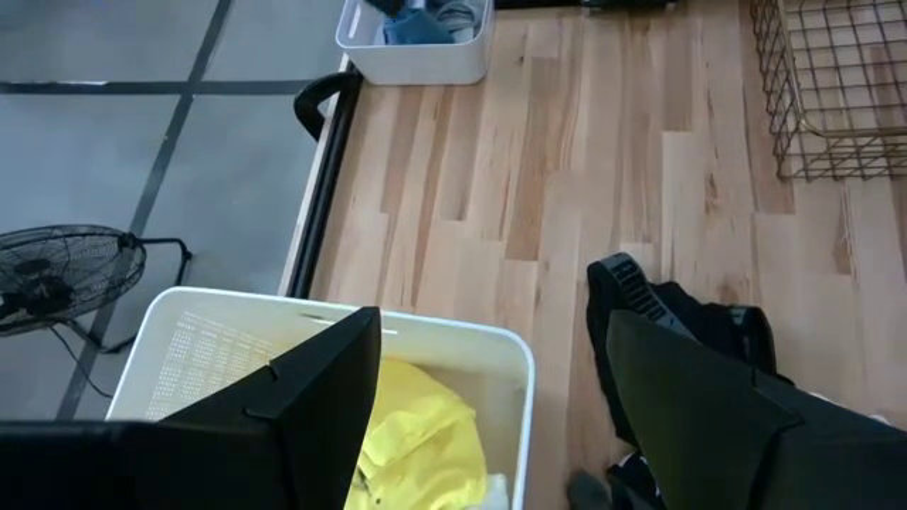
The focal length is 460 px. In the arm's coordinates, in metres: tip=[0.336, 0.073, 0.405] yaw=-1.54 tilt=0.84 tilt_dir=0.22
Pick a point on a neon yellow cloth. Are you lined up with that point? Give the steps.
Neon yellow cloth: pixel (418, 427)
Spot straight below the gripper: (551, 454)
Offset right in the image ≈ -0.105 m
Offset up in the image ≈ 0.015 m
Image right, in the arm's axes = (cos(yaw), sin(yaw)) = (cos(-1.54), sin(-1.54)) = (0.031, -1.000)
Image up, in the arm's axes = (-sin(yaw), cos(yaw)) = (1.000, 0.031)
Move = offset right × image right + offset up × image up = -0.105 × (0.031, -1.000) + 0.015 × (1.000, 0.031) = (0.012, 0.105) m
New position = tip + move = (0.336, 0.073) + (0.012, 0.105) = (0.348, 0.178) m
Distance to move = √(0.012² + 0.105²) = 0.106 m
Lined up (within 0.02 m)? 0.106 ≥ 0.02, so no
